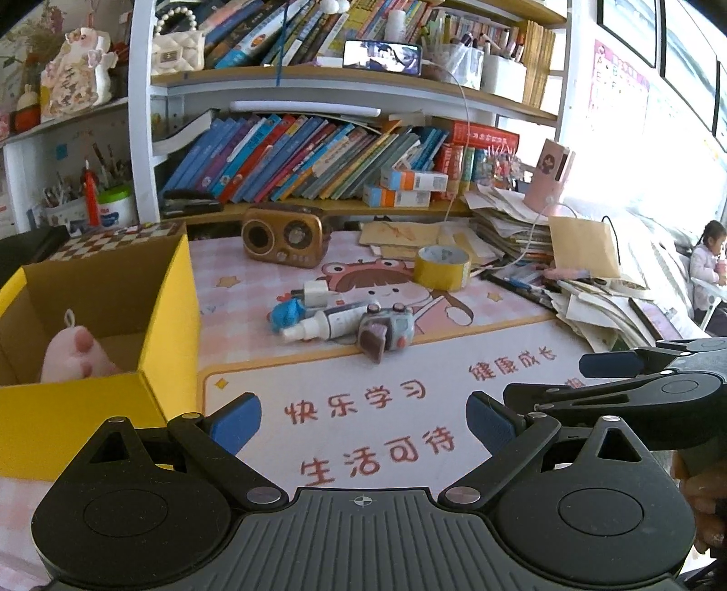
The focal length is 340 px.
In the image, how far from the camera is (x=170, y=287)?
0.789 feet

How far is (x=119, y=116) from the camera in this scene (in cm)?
59.5

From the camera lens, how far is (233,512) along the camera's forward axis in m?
0.06

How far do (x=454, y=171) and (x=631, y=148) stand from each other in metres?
1.15

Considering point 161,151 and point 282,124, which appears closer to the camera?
point 161,151

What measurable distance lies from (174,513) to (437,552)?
4.8cm

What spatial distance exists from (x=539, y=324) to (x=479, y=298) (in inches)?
3.92

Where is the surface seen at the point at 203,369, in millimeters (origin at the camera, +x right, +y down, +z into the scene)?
(-167, 57, 319)

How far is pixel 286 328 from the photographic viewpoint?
354 millimetres

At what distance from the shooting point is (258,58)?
528 millimetres

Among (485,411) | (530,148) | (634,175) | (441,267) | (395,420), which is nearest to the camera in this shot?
(485,411)

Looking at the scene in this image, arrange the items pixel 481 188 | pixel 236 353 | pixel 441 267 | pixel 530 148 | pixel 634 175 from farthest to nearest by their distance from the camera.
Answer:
1. pixel 634 175
2. pixel 530 148
3. pixel 481 188
4. pixel 441 267
5. pixel 236 353

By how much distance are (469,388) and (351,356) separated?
0.424 feet

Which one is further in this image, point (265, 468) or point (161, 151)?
point (161, 151)

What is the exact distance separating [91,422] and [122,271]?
210 millimetres

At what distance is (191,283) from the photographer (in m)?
0.33

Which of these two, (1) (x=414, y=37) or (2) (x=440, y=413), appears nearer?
(2) (x=440, y=413)

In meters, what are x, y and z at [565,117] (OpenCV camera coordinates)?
(0.499, -0.487, 0.632)

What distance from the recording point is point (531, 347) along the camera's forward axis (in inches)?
15.67

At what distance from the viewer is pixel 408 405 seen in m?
0.31

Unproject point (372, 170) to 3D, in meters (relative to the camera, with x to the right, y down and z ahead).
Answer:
(0.016, -0.316, 0.704)

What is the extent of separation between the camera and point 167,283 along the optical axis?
0.24 meters

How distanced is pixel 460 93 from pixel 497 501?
726mm
